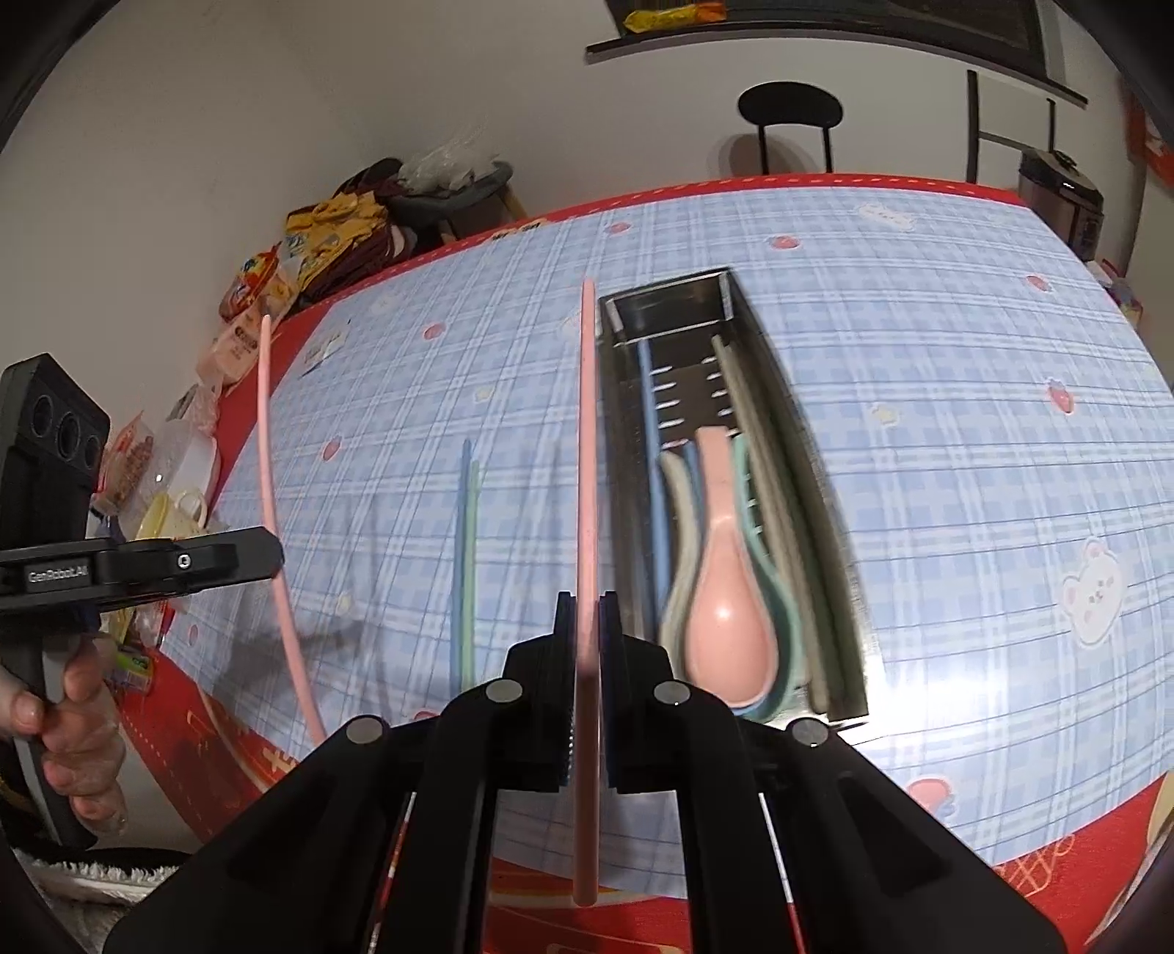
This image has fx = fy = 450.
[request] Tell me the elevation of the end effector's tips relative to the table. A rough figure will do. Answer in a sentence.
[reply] I'd estimate 9 cm.
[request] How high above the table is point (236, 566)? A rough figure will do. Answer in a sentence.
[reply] Its height is 14 cm.
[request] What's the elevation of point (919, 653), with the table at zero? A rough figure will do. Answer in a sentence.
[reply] It's 0 cm up.
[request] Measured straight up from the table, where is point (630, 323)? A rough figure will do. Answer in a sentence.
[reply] It's 2 cm up.
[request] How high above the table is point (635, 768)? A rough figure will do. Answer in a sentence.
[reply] It's 13 cm up.
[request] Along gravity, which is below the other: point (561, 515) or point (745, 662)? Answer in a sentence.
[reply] It's point (561, 515).
